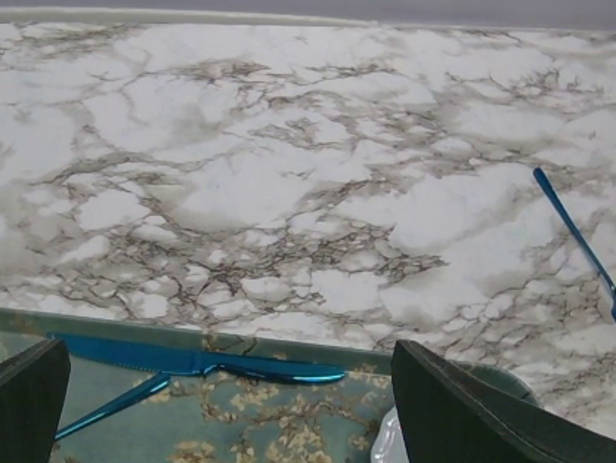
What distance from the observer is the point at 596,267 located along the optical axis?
21.89 inches

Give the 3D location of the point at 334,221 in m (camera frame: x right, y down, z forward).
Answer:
(0.023, -0.008, 0.521)

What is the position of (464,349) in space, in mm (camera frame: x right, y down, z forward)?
(125, 96, 471)

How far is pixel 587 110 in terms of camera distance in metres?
0.698

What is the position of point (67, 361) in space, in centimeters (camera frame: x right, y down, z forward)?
(-6.4, 3.4, 14.6)

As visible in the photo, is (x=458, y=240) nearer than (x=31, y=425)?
No

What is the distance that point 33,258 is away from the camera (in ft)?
1.423

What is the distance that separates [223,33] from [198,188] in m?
0.223

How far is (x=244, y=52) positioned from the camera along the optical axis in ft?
2.072

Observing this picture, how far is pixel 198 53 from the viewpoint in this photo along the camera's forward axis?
61.5 centimetres

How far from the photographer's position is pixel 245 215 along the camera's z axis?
50.3 cm

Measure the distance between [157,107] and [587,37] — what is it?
22.27 inches

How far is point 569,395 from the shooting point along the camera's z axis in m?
0.468

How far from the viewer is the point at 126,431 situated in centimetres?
36.7

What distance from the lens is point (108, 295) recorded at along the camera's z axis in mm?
429

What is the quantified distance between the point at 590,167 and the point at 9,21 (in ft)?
2.039

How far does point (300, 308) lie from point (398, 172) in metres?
0.187

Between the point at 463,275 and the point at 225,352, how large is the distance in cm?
22.5

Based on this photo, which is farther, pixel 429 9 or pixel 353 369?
pixel 429 9

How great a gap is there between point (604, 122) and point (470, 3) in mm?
211

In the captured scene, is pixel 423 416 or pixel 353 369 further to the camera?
pixel 353 369

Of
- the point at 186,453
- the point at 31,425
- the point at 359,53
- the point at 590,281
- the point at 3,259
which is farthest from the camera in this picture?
the point at 359,53

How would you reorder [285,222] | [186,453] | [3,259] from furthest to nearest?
[285,222]
[3,259]
[186,453]
